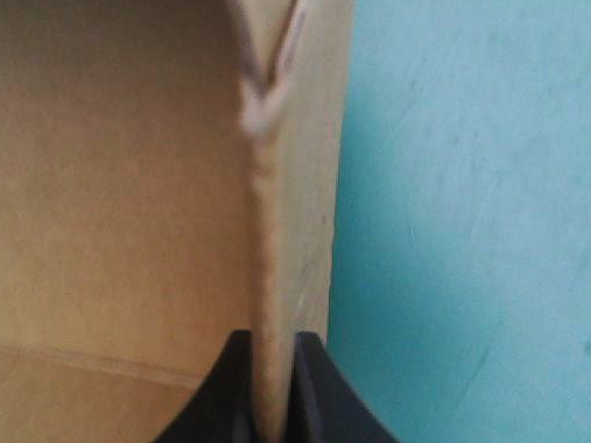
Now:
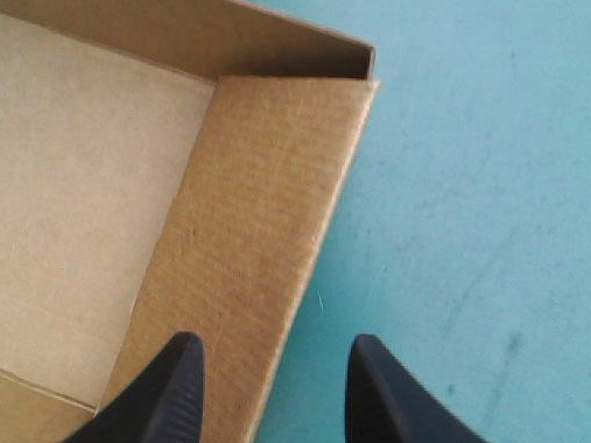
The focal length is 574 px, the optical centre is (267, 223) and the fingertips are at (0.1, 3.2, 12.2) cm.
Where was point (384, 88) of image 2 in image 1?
out of view
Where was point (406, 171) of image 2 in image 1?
[525, 47]
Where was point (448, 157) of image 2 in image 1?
[583, 23]
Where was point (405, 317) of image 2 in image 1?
[525, 248]
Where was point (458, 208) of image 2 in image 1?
out of view
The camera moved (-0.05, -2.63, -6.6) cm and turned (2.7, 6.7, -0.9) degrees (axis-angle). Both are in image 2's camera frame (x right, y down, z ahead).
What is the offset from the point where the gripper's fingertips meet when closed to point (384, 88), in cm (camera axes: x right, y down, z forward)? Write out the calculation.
Match in image 1: out of view, so can't triangulate
Depth ≈ 29.1 cm
Right of the camera = (x - centre x) * depth / focal length = (384 - 267) * 29.1 / 574 = 5.9 cm
Down from the camera = (y - centre y) * depth / focal length = (88 - 223) * 29.1 / 574 = -6.8 cm
Offset = (right, down, depth) - fingertips = (5.9, -6.8, 29.1) - (0.1, 3.2, 12.2) = (5.8, -10.0, 16.9) cm
Would closing now pinch that exact spot? no
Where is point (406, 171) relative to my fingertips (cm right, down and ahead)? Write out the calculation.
Match in image 1: (525, 47)
Lens distortion: small
Without the rotation = (525, 47) rotated by (-2.7, -6.7, 0.9) degrees = (448, 86)
Disparity in y = 86 - 171 = -85 px
Pixels from centre = 86 - 223 = -137 px
Depth = (focal length * move down - pixels from centre * move ahead) / disparity = (574 * (-2.63) - (-137) * (-6.6)) / (-85) = (-1509.62 - 904.2) / (-85) = -2413.82 / (-85) = 28.4 cm
Right of the camera = (x - centre x) * depth / focal length = (406 - 267) * 28.4 / 574 = 6.9 cm
Down from the camera = (y - centre y) * depth / focal length = (171 - 223) * 28.4 / 574 = -2.6 cm
Offset = (right, down, depth) - fingertips = (6.9, -2.6, 28.4) - (0.1, 3.2, 12.2) = (6.8, -5.8, 16.2) cm
Would closing now pinch that exact spot? no
